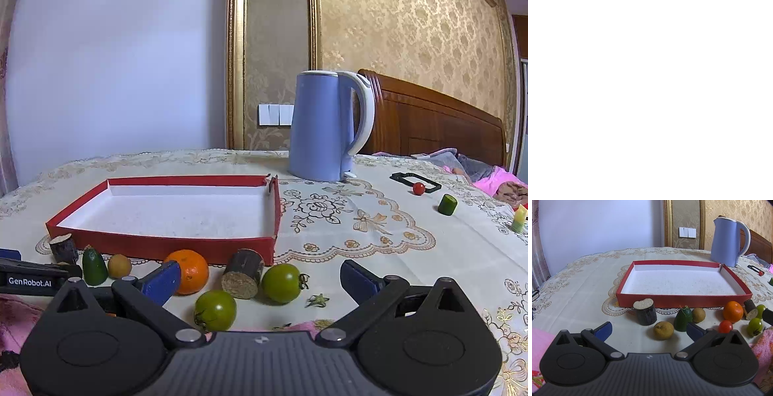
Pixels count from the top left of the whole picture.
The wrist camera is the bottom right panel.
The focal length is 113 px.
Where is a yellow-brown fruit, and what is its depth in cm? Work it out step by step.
Location: (664, 330)
Endpoints: (653, 330), (674, 330)
Size in pixels = 674 - 653 = 21 px
Actual size: about 2.9 cm
Distance from the camera = focal length * actual size / size in pixels = 113 * 2.9 / 21 = 15.6 cm
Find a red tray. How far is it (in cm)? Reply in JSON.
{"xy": [682, 300], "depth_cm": 19.9}
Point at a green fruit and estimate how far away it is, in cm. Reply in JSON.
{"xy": [683, 320], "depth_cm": 15.9}
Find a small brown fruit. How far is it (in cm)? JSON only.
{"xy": [698, 315], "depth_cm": 17.0}
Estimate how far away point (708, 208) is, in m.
0.735
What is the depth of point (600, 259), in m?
0.518
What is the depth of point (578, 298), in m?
0.249
